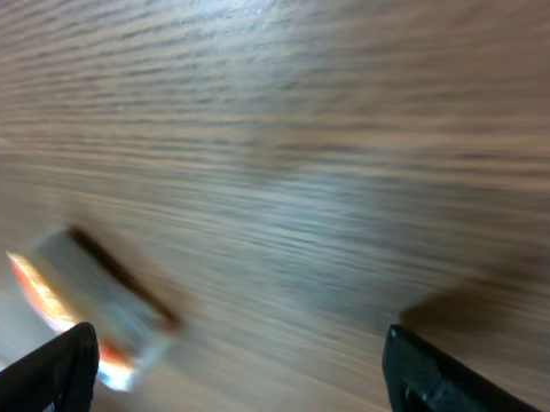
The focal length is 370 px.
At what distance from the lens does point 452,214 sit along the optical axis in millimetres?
76

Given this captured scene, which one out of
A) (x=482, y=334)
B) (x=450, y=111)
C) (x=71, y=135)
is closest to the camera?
(x=450, y=111)

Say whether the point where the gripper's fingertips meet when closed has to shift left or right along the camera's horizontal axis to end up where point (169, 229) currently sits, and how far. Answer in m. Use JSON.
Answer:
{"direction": "left", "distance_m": 0.028}

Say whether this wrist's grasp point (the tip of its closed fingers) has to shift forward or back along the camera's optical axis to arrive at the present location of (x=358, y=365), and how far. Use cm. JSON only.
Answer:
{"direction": "forward", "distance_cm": 2.1}

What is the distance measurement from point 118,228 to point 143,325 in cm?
4.6

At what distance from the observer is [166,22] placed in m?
0.083

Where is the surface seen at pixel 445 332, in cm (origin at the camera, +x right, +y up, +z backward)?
(4.0, -3.0, -9.2)

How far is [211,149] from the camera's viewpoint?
0.318ft

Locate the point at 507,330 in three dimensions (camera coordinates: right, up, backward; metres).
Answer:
(0.049, -0.027, -0.084)

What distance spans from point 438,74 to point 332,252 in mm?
48

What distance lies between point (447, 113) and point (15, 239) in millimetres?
249

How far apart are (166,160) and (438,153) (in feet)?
0.238

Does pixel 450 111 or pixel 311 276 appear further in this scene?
pixel 311 276

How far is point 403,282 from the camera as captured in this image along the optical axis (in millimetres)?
90

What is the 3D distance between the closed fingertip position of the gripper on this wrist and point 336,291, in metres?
0.029

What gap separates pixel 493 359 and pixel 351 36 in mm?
78

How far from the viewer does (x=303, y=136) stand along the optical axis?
0.082 meters

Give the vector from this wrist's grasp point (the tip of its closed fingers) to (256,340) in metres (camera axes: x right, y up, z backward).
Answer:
(0.002, -0.015, -0.043)

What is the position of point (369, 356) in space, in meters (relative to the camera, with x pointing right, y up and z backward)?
(0.027, -0.044, -0.110)

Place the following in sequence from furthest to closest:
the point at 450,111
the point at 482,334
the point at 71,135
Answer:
the point at 71,135
the point at 482,334
the point at 450,111

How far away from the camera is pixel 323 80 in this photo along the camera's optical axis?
73 mm

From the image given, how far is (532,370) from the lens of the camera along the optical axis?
0.086 metres

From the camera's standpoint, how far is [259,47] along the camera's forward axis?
0.248ft

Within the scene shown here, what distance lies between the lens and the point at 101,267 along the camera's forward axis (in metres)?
0.165

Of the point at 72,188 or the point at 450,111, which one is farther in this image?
the point at 72,188

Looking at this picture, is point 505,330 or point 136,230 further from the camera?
point 136,230

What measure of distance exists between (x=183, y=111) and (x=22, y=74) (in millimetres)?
73
